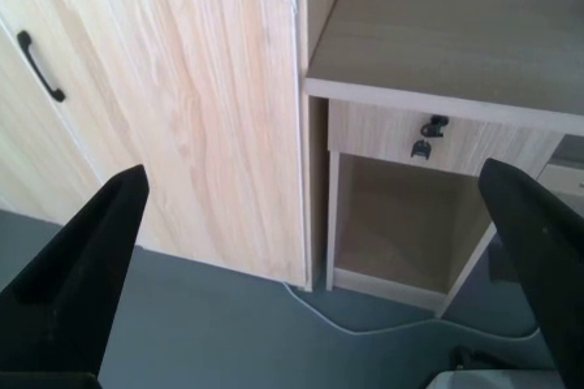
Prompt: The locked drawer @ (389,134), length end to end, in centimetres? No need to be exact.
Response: 28

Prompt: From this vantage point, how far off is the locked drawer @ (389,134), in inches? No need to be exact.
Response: 23

